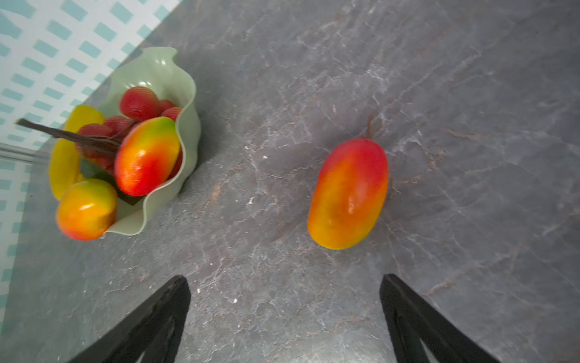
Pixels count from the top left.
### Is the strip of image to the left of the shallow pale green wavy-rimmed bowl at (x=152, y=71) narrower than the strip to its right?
Yes

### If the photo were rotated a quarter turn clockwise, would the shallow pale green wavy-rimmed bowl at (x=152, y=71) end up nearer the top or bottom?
Top

